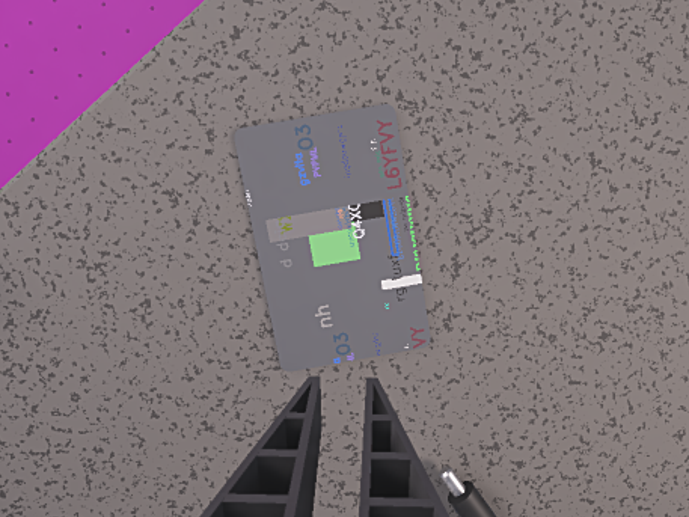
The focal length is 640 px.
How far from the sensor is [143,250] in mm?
221

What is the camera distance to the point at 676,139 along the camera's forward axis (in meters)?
0.217

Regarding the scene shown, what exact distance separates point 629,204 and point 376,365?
106 mm

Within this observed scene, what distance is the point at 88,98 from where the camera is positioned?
90.6 centimetres

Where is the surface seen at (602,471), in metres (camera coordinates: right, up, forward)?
(0.098, -0.081, 0.241)

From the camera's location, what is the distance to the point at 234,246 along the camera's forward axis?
22.2 centimetres

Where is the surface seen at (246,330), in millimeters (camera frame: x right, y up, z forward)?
(-34, -25, 228)

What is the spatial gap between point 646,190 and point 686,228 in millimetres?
21

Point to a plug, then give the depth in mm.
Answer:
[478,516], 232 mm

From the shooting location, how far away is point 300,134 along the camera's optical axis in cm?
21.4

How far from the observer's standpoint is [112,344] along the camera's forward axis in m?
0.228

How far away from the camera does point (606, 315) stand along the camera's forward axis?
0.751 ft

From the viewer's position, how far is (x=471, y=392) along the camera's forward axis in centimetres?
23.4

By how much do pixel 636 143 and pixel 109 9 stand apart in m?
0.841

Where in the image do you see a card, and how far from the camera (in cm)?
(335, 235), 22.1 cm
